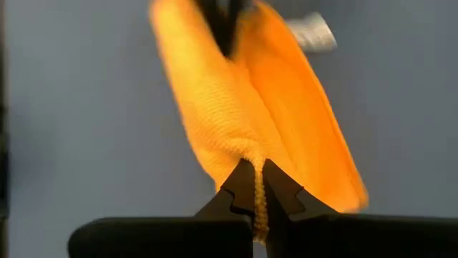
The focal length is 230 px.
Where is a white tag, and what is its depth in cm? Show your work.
Location: (310, 29)
Endpoints: (297, 41), (327, 26)
Size in pixels = sqrt((327 - 297)^2 + (41 - 26)^2) = 34 px
Physical size: about 2.4 cm
Distance = focal length * physical size / size in pixels = 230 * 2.4 / 34 = 16.2 cm
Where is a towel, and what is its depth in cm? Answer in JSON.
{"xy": [258, 117], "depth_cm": 14.0}
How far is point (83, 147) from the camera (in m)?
0.19
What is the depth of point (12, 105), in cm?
22.5
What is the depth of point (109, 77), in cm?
20.8
